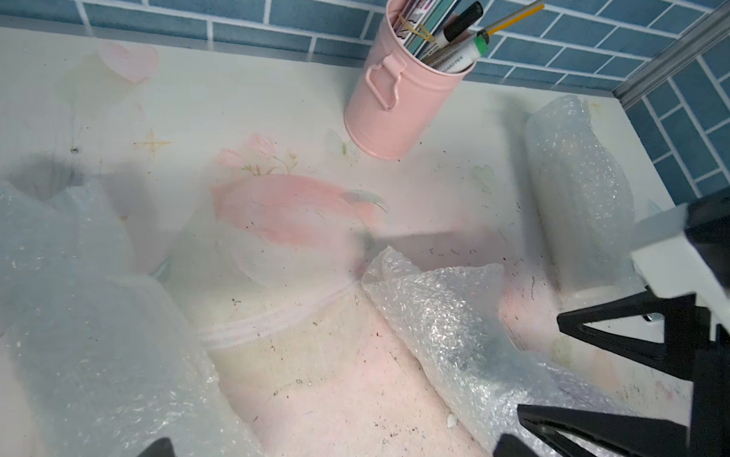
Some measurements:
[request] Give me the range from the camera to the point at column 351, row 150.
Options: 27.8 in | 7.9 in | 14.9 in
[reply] 14.9 in
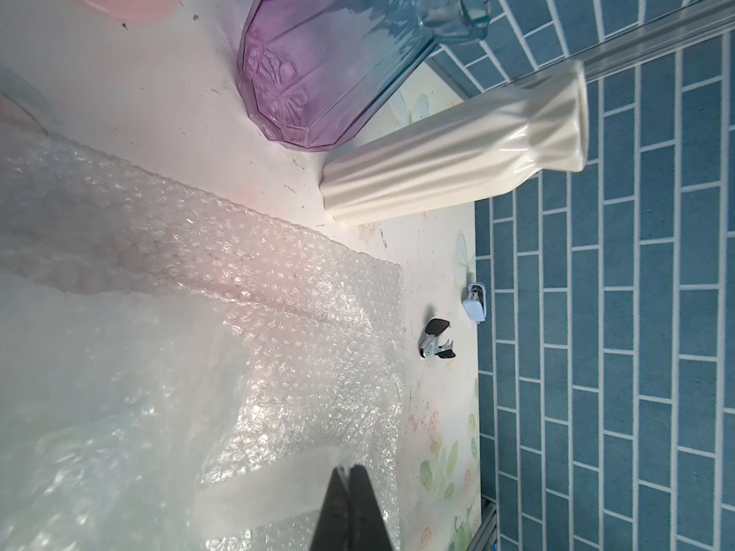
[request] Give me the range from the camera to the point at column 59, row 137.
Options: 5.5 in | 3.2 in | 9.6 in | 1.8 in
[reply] 5.5 in
